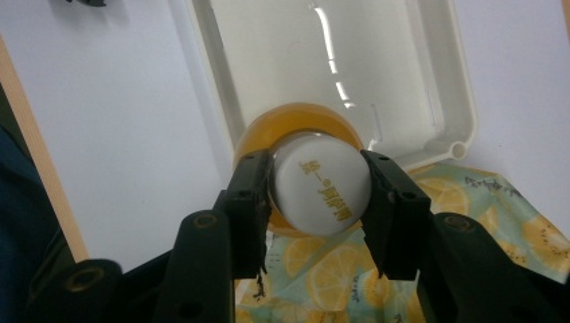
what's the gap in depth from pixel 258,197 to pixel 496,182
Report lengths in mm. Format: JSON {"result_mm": 135}
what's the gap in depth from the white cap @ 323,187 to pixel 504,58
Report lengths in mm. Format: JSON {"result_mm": 192}
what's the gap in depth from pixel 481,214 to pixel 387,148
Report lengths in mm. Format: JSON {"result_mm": 48}
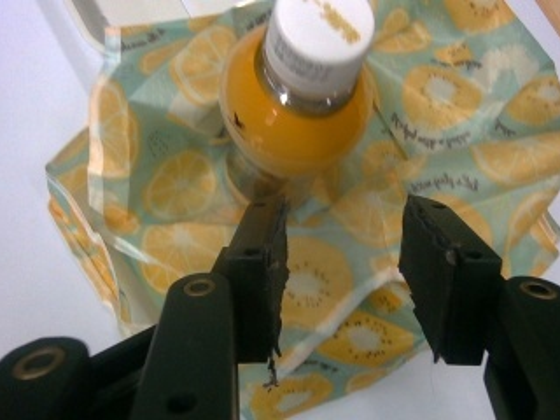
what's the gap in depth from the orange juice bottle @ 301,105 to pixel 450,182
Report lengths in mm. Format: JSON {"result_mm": 65}
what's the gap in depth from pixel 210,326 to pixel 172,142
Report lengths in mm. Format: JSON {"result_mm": 159}
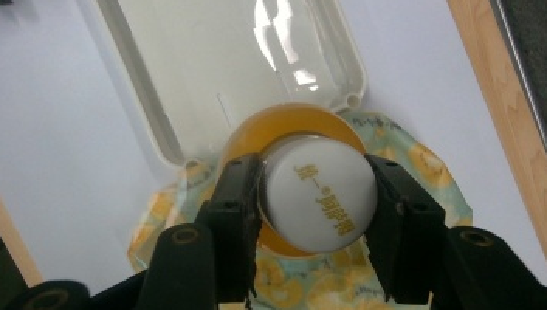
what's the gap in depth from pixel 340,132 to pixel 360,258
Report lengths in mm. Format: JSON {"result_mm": 174}
